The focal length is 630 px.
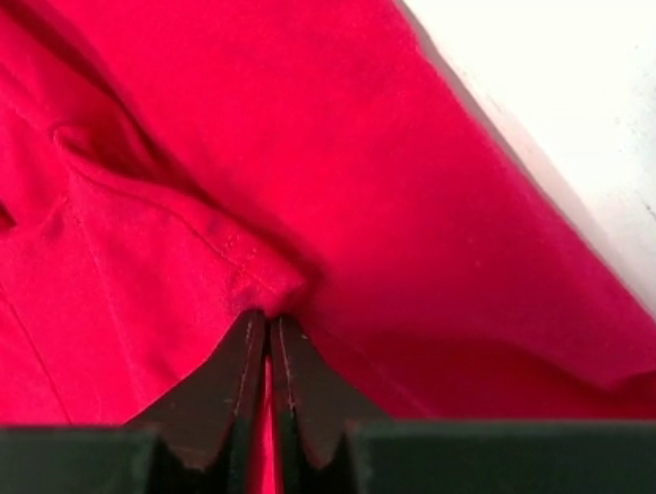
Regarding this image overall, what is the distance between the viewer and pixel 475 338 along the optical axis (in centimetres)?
13.5

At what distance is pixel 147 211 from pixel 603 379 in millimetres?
107

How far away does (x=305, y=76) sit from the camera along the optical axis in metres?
0.130

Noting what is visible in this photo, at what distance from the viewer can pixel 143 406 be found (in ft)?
0.284

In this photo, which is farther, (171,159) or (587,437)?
(171,159)

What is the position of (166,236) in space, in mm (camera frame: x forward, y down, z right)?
(154, -3, -41)

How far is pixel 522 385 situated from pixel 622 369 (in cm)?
2.0

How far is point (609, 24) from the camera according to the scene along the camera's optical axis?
0.109m

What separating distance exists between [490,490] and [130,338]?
15.0 centimetres

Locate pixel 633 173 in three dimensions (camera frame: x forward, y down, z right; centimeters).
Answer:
(11.6, -1.3, 5.4)

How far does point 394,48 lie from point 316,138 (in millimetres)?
25

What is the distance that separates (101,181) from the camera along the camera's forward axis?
0.151m

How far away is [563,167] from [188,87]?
0.268 ft

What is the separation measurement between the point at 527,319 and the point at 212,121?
0.080m

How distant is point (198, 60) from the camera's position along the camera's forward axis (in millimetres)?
138

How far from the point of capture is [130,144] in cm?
15.1

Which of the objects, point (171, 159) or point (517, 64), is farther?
point (171, 159)

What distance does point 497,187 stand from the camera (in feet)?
0.401

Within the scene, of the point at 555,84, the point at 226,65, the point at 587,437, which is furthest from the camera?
the point at 226,65

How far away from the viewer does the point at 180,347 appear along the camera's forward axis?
0.167m

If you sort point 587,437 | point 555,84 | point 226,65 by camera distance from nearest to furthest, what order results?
point 587,437 → point 555,84 → point 226,65

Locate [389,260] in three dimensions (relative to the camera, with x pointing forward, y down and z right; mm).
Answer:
(136, 3, 13)

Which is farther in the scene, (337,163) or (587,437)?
(337,163)
